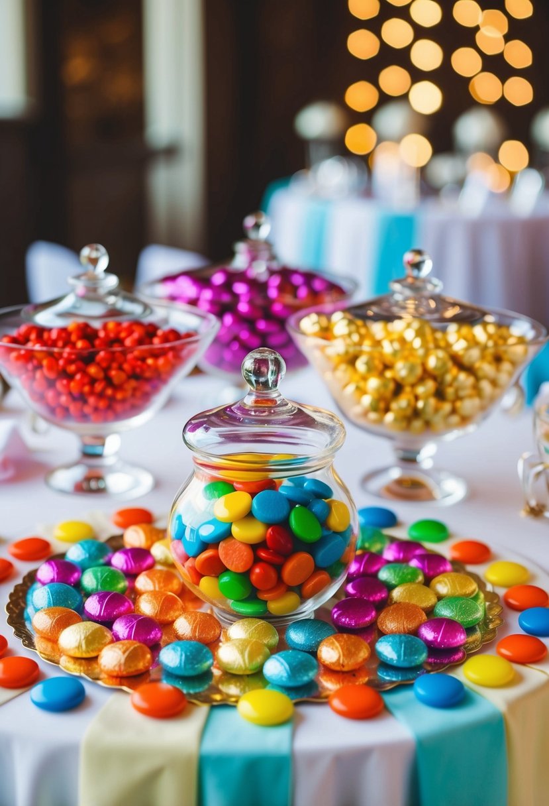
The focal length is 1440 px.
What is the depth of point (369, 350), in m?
1.21
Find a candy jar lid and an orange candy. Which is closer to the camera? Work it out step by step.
Candy jar lid: pixel (265, 423), depth ≈ 96.3 cm
Orange candy: pixel (355, 702), depth ≈ 86.9 cm
Compare the depths: 86.9 < 96.3
Answer: orange candy
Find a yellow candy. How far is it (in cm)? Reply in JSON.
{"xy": [265, 707], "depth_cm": 86.1}
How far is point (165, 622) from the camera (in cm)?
95.9
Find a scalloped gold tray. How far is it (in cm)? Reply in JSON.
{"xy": [223, 680], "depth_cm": 89.7}
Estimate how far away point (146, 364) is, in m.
1.22
